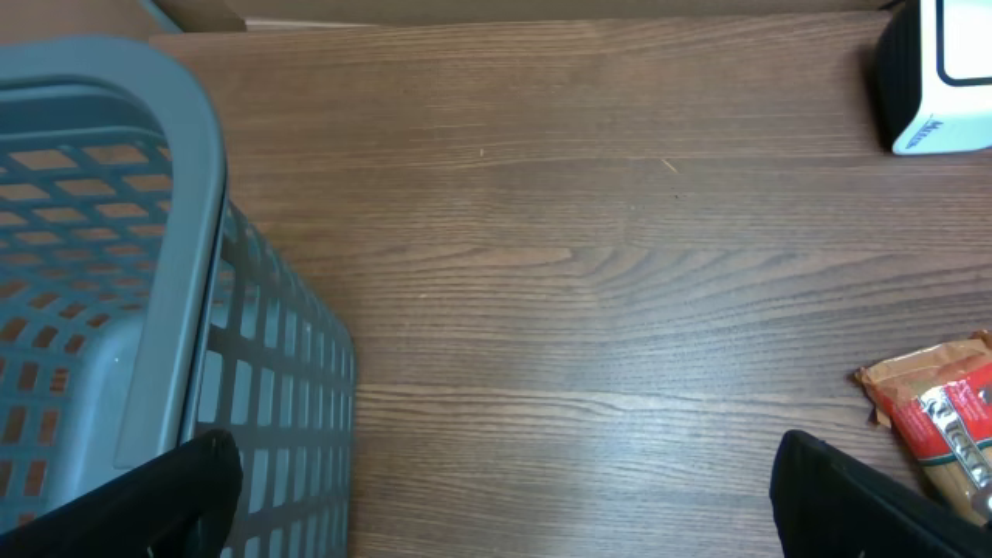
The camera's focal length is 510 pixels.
At what distance from the camera does the grey basket at (174, 340) appear?
Answer:
approximately 14.9 cm
Which way, and how far, should the hand shift sideways to be centered on the grey basket at (174, 340)?
Answer:
left by 9.6 cm
